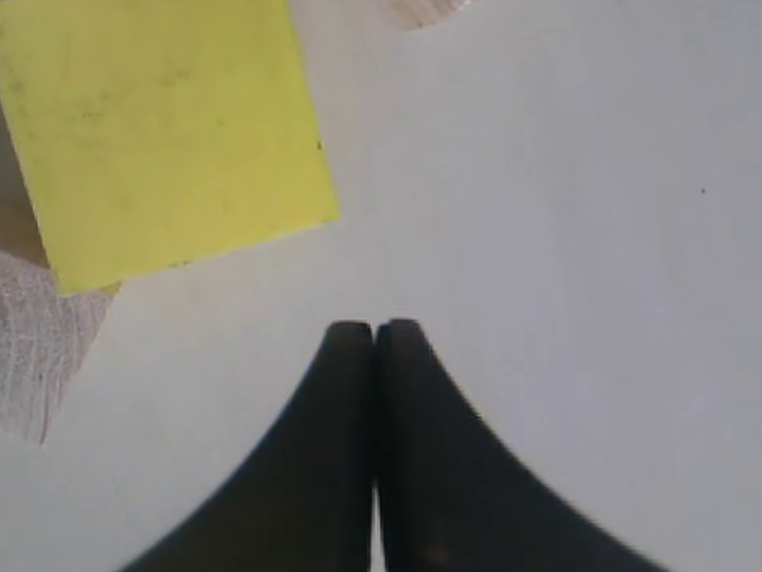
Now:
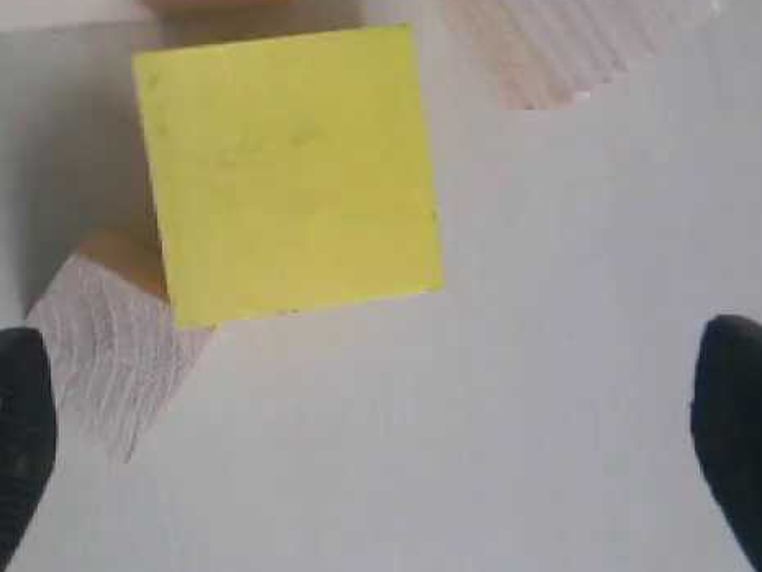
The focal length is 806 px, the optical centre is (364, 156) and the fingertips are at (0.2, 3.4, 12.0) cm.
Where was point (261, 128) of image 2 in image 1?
[124, 73]
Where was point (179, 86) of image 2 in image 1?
[28, 35]
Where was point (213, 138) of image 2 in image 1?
[73, 88]
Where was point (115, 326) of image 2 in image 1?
[8, 304]
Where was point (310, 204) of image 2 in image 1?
[186, 148]
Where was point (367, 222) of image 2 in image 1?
[250, 160]
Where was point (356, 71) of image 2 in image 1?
[221, 0]
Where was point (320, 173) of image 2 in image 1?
[193, 114]
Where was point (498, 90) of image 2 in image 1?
[388, 10]
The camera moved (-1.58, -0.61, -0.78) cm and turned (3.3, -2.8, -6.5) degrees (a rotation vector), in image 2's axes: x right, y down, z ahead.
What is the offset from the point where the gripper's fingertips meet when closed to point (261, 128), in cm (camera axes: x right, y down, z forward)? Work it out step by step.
Match in image 1: (124, 73)
Lens distortion: small
Without the rotation = (124, 73) rotated by (-3.3, 2.8, 6.5) degrees = (175, 96)
Parallax in x = 175 - 261 = -86 px
Pixels from centre = 175 - 364 = -189 px
Depth = (focal length * move right - pixels from centre * move ahead) / parallax = (806 * (-1.58) - (-189) * (-0.78)) / (-86) = (-1273.48 - 147.42) / (-86) = -1420.9 / (-86) = 16.5 cm
Right of the camera = (x - centre x) * depth / focal length = (261 - 364) * 16.5 / 806 = -2.1 cm
Down from the camera = (y - centre y) * depth / focal length = (128 - 156) * 16.5 / 806 = -0.6 cm
From the fingertips = (right, down, depth) - fingertips = (-2.1, -0.6, 16.5) - (0.2, 3.4, 12.0) = (-2.3, -4.0, 4.5) cm
Would closing now pinch that exact spot? no
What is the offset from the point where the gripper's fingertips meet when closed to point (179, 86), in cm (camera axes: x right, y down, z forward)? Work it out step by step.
Match in image 1: (28, 35)
Lens distortion: small
Without the rotation = (28, 35) rotated by (-3.3, 2.8, 6.5) degrees = (88, 50)
Parallax in x = 88 - 179 = -91 px
Pixels from centre = 88 - 364 = -276 px
Depth = (focal length * move right - pixels from centre * move ahead) / parallax = (806 * (-1.58) - (-276) * (-0.78)) / (-91) = (-1273.48 - 215.28) / (-91) = -1488.76 / (-91) = 16.4 cm
Right of the camera = (x - centre x) * depth / focal length = (179 - 364) * 16.4 / 806 = -3.8 cm
Down from the camera = (y - centre y) * depth / focal length = (86 - 156) * 16.4 / 806 = -1.4 cm
From the fingertips = (right, down, depth) - fingertips = (-3.8, -1.4, 16.4) - (0.2, 3.4, 12.0) = (-4.0, -4.8, 4.4) cm
Would closing now pinch that exact spot? no
